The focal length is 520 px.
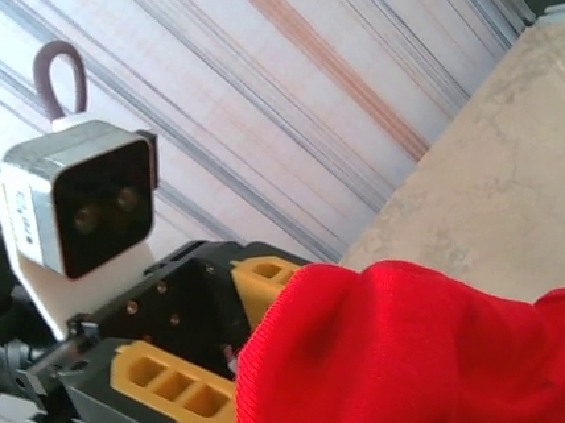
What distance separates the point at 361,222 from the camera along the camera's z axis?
0.841 meters

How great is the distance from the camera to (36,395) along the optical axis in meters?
0.174

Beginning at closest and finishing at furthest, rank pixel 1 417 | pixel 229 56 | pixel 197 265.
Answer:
pixel 197 265, pixel 1 417, pixel 229 56

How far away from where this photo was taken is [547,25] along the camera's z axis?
0.733 metres

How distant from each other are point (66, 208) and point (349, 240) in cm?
70.1

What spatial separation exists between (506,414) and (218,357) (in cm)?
14.4

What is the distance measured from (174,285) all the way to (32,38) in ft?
1.956

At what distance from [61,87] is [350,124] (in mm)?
406

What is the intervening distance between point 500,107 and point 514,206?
0.654 ft

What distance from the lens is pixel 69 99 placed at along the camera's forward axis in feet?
2.300

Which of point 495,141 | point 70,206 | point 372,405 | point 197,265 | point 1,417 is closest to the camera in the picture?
point 372,405

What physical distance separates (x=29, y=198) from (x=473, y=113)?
0.685 m

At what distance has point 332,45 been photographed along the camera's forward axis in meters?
0.769

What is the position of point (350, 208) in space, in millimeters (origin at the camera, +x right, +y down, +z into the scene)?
(109, -4, 832)

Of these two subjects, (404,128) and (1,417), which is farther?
(404,128)

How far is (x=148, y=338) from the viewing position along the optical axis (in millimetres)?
195

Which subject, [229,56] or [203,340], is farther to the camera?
[229,56]

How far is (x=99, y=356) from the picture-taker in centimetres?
16.4

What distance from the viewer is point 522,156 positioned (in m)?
0.594

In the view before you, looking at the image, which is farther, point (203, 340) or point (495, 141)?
point (495, 141)

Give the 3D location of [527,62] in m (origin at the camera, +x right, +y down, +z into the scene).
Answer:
(0.336, -0.204, 0.711)

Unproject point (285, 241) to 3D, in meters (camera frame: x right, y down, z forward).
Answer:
(0.006, 0.048, 0.820)

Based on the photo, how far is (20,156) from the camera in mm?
166
